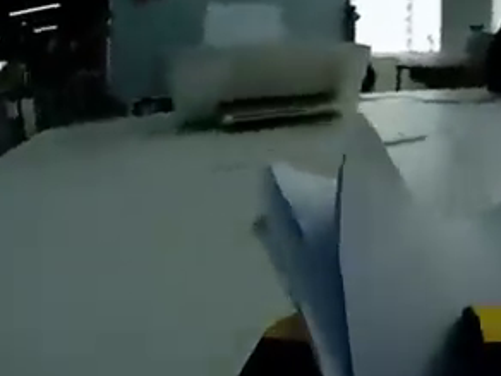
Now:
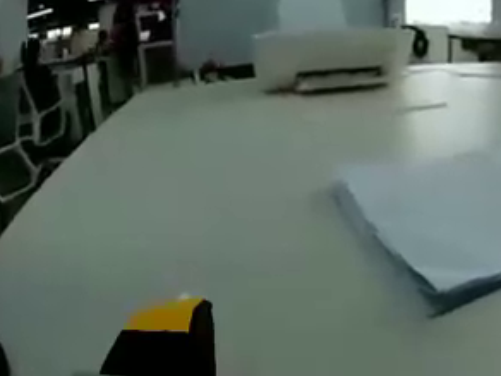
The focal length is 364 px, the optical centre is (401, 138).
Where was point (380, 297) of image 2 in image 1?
out of view
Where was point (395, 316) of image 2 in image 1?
out of view
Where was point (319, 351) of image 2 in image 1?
out of view
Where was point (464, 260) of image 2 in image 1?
out of view
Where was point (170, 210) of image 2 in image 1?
out of view
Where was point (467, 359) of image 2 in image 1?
out of view
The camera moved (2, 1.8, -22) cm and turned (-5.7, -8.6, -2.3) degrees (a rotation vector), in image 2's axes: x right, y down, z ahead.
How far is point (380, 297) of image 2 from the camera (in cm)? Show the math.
Same point in image 1: out of view, so can't triangulate
Estimated depth ≈ 21.4 cm
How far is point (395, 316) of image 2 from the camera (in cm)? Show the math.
Same point in image 1: out of view, so can't triangulate
Estimated depth ≈ 19.8 cm
